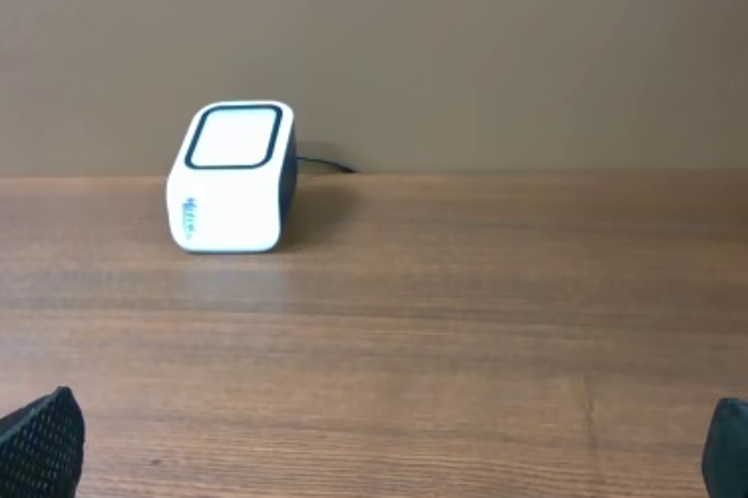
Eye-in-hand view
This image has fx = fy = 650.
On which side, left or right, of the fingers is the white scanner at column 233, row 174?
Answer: left
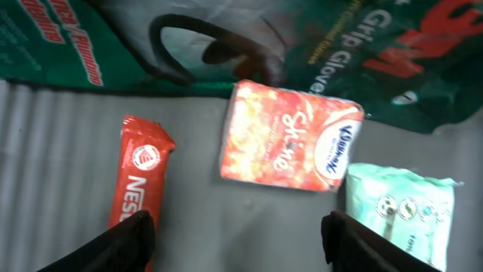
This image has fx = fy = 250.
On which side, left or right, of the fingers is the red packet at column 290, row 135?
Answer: right
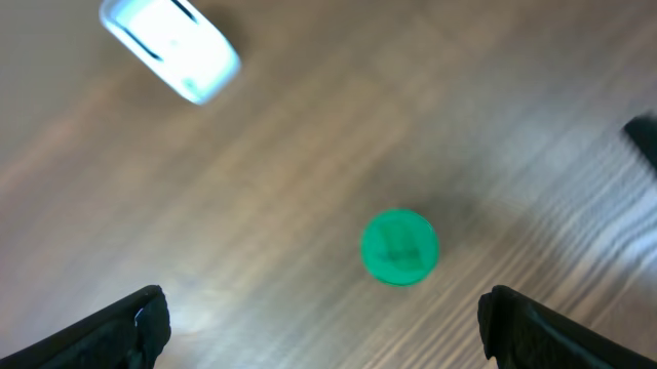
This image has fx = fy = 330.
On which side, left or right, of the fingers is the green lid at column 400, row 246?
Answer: right
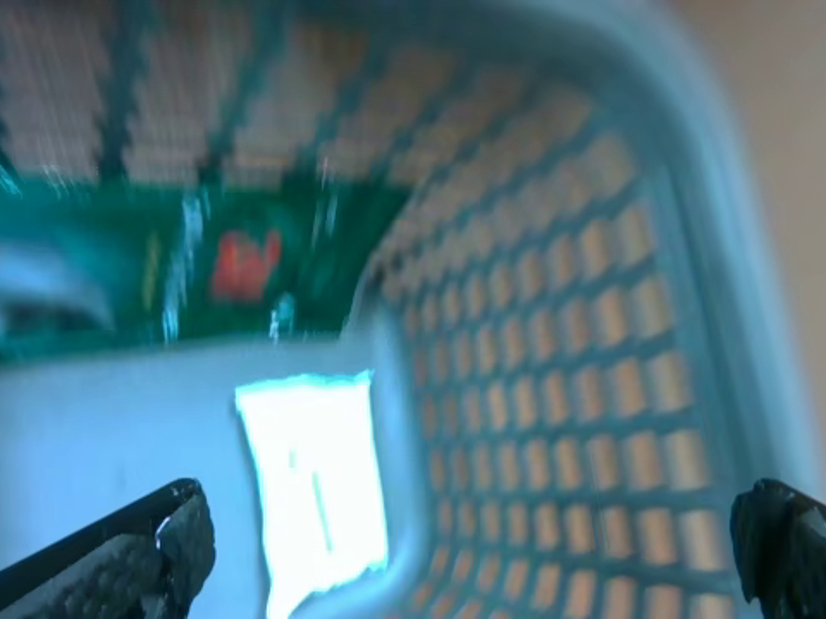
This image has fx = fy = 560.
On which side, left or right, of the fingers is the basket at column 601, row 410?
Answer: right
